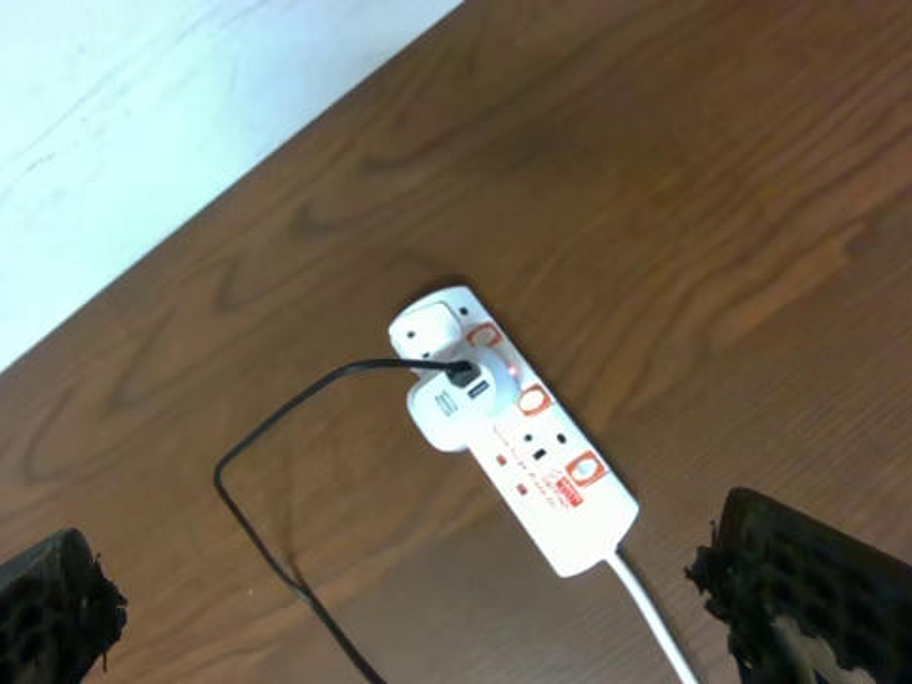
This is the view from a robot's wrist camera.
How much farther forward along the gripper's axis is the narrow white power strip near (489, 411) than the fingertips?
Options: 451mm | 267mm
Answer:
267mm
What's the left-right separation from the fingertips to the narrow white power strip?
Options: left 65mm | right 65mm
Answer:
right 65mm
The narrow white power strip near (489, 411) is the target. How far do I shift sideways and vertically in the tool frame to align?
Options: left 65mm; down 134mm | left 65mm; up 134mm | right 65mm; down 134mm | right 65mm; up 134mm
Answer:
right 65mm; down 134mm
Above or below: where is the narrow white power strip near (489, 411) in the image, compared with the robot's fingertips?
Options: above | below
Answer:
above
